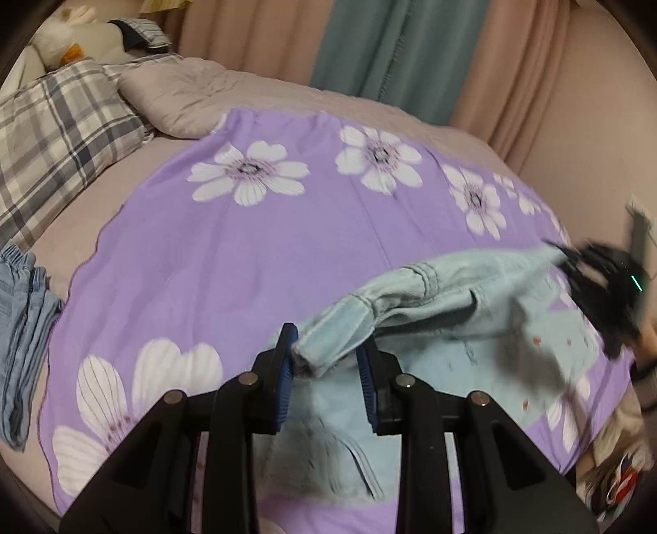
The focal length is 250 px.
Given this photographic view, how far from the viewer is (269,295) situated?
268 millimetres

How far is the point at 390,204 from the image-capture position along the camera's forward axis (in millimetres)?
483

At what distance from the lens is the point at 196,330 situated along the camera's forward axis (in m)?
0.213

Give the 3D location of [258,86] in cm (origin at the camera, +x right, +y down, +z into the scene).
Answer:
(-30.1, -76.3, 82.6)

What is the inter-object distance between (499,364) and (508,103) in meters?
1.691

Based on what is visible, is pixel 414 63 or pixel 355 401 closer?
pixel 355 401

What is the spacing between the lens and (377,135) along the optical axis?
1.962ft

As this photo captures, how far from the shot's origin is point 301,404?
0.187 metres

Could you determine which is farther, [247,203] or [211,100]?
[211,100]

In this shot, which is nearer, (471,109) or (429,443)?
(429,443)

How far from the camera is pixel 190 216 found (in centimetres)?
32.5

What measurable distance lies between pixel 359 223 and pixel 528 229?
614 mm

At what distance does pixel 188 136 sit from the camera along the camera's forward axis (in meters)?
0.505

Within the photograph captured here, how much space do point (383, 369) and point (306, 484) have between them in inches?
5.58

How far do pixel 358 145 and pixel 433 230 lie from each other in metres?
0.288

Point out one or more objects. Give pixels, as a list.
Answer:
- pants [431, 300]

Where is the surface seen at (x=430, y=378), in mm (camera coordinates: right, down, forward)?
(107, 116, 233)

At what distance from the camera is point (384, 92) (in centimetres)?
109.2
